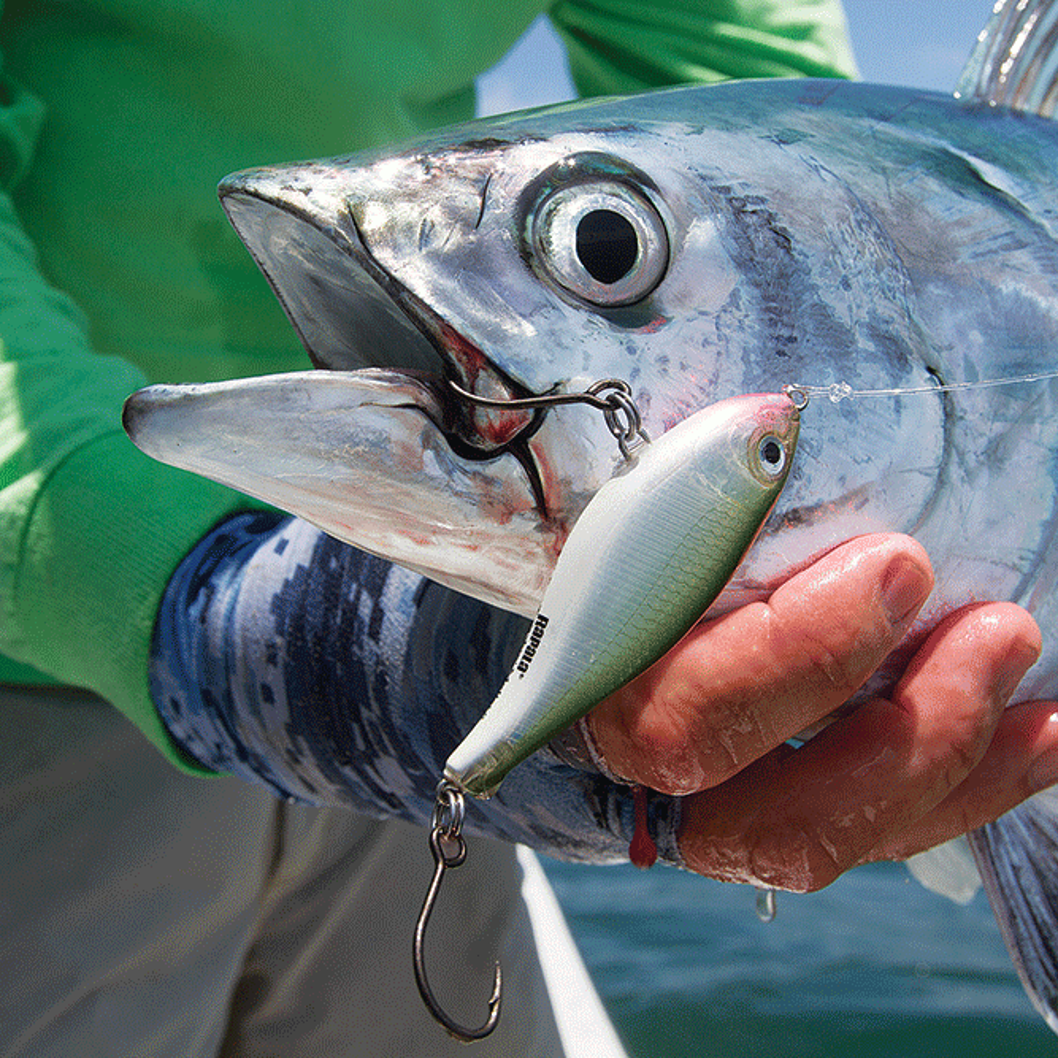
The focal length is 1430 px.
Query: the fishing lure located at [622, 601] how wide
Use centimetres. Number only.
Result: 3.0
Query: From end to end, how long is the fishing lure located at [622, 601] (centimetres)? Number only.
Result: 14.0
